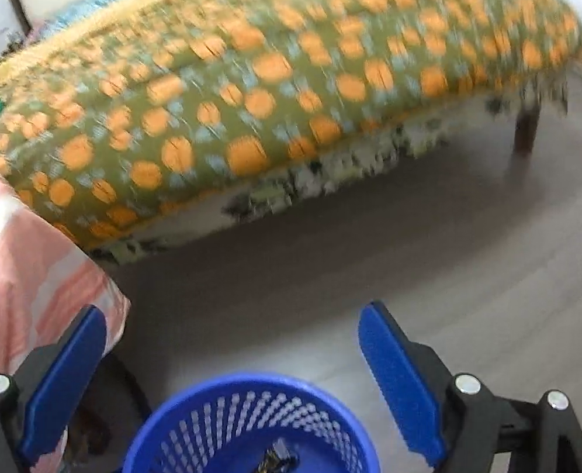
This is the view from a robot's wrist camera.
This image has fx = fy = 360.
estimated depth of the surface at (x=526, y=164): 33 inches
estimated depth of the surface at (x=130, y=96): 17 inches
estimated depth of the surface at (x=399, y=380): 3 inches
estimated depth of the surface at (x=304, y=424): 17 inches
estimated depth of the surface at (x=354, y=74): 18 inches
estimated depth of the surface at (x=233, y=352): 25 inches
